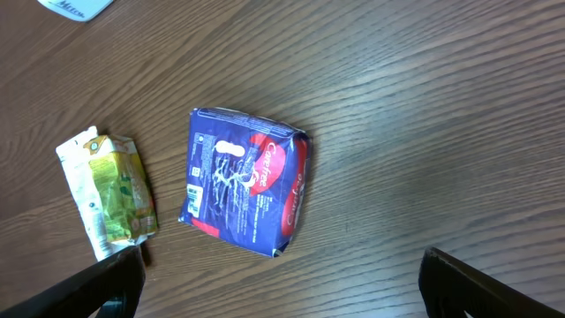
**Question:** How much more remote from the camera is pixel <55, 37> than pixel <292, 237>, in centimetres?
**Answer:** Looks like 9.9cm.

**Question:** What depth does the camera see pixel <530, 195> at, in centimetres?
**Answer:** It's roughly 24.5cm from the lens.

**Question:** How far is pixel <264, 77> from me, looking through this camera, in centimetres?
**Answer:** Depth: 31.8cm.

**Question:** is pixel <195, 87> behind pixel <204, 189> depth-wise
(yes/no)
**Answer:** yes

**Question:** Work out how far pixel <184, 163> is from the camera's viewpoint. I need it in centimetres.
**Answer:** Maybe 36.6cm.

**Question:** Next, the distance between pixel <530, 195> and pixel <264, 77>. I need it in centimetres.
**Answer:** 27.3cm or so.

